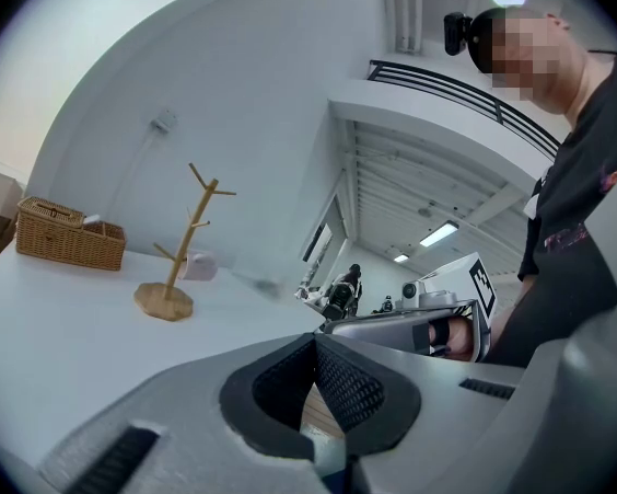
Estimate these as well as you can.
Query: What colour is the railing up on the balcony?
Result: The balcony railing is black.
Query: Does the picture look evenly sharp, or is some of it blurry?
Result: Partly blurry, especially near the edges
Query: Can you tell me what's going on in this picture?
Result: A wide-angle view past gripper jaws shows a white table with a wicker basket, a wooden stand with branching pegs and a cup, while a person in dark clothes stands at the right holding another device in a large white room.
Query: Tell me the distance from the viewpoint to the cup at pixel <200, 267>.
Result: Depth: 38 centimetres.
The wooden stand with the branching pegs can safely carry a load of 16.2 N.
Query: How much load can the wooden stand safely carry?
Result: The wooden stand can safely carry 16.2 N.
